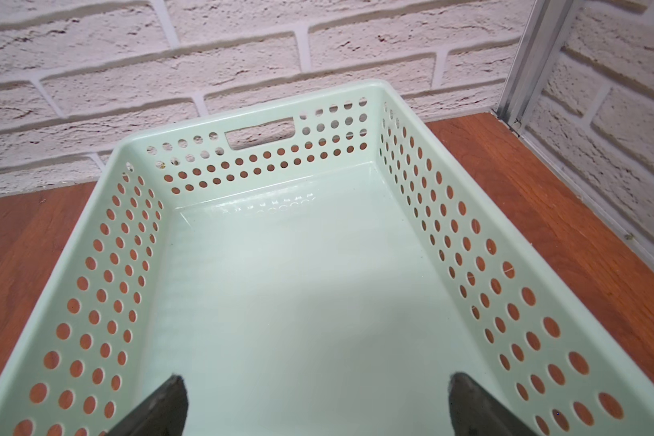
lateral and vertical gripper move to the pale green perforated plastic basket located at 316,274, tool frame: 0.9 centimeters left; 4.2 centimeters down.
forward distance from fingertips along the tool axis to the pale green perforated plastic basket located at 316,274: 13.5 centimeters.
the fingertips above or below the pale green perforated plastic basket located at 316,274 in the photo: Below.
